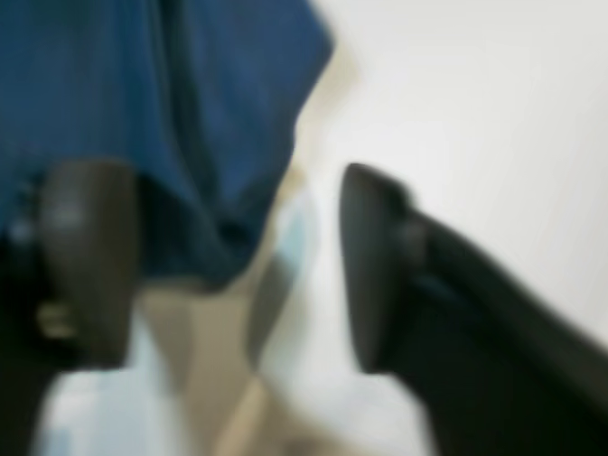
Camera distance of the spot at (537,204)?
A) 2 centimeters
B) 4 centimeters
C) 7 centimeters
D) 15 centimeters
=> D)
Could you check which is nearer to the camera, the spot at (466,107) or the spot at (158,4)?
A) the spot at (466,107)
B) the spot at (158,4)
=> B)
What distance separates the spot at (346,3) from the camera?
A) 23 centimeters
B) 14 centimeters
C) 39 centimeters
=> B)
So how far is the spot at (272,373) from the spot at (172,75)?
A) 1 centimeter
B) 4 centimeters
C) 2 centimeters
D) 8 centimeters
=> D)
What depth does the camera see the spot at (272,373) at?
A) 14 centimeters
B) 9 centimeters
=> A)
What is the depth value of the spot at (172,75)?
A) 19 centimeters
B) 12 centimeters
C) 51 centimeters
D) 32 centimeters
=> B)
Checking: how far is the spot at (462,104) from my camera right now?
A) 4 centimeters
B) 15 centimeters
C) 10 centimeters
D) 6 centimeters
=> B)
